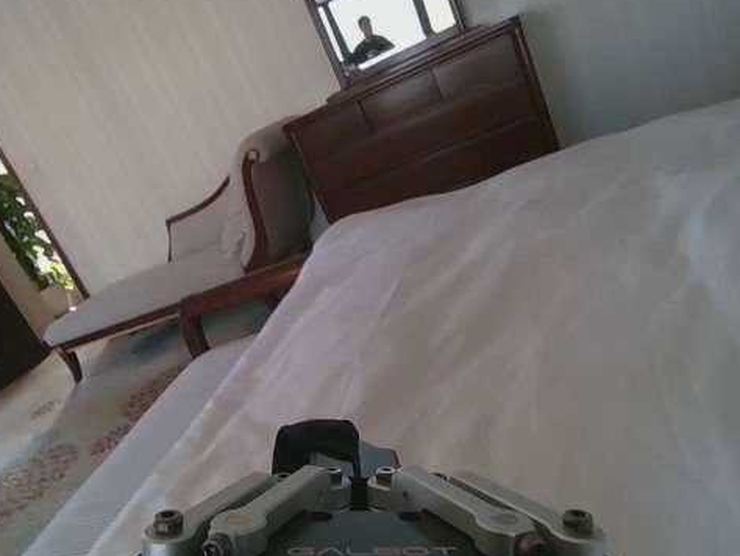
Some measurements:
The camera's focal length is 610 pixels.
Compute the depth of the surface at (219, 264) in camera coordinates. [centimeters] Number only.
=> 319.0
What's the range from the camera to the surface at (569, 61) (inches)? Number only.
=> 121.2
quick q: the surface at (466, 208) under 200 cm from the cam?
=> Yep.
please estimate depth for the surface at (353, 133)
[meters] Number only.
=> 2.951
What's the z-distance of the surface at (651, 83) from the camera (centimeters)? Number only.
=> 303.8
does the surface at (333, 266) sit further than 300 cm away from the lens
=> Nope.
